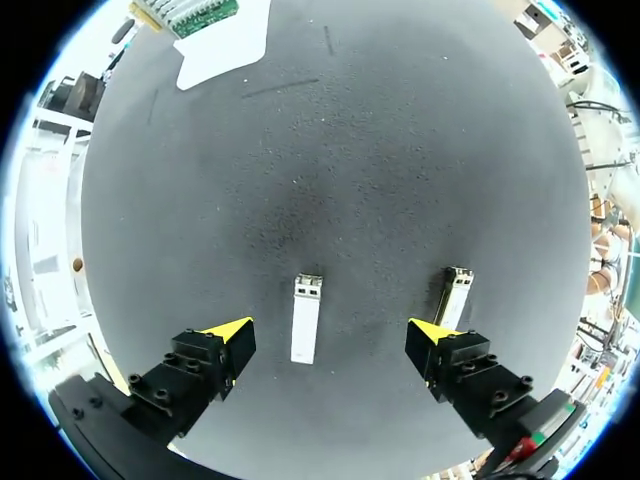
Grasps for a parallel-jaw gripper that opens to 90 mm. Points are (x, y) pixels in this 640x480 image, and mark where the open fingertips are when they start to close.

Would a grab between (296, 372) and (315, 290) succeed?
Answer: No

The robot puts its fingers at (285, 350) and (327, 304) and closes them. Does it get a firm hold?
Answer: No

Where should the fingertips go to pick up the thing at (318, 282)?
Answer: [[275, 317], [336, 326]]

